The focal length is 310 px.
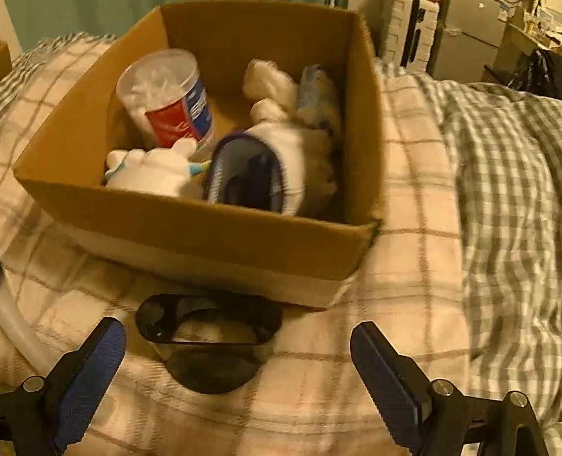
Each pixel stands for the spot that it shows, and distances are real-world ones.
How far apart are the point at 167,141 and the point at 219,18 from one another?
13.5cm

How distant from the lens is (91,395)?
0.067 meters

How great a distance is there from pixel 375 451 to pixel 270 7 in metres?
0.328

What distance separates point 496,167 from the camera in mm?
231

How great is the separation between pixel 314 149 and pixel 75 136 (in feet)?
0.527

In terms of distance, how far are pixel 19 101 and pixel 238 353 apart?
1.248ft

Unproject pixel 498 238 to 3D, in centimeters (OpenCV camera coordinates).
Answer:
(18.5, 0.7, 20.9)

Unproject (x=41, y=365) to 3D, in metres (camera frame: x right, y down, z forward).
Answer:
(-0.138, 0.082, 0.125)

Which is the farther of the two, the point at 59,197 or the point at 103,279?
the point at 103,279

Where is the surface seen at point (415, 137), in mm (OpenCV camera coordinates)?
(127, -83, 256)

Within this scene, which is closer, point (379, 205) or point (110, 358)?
point (110, 358)

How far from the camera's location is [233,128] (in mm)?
270

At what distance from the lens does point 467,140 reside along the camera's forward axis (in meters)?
0.254

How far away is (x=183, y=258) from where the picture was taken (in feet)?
0.479

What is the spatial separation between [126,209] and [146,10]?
142.7cm

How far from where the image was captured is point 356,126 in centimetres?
18.1

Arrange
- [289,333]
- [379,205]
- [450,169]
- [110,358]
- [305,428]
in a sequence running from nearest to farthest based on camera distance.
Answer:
[110,358] < [379,205] < [305,428] < [289,333] < [450,169]

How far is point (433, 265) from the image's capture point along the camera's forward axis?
0.196 m

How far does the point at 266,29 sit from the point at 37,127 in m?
0.263

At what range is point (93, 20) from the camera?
72.5cm

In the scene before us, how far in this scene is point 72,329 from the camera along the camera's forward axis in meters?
0.161

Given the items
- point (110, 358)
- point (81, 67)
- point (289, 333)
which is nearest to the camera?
point (110, 358)
